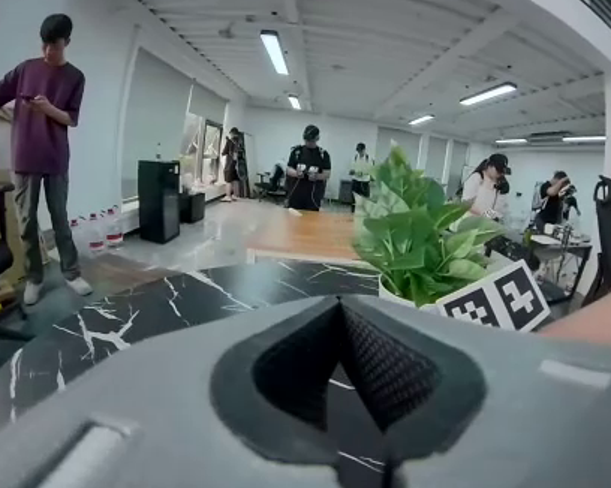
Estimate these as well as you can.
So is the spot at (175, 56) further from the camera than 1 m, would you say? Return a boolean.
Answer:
True
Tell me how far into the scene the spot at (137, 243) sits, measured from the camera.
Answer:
2.7 m.
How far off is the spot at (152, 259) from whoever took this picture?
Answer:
2.4 m.
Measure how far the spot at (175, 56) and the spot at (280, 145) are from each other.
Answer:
3.0 m.
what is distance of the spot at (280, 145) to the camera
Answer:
5.1 m.
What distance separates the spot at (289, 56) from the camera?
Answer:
2.7 m.
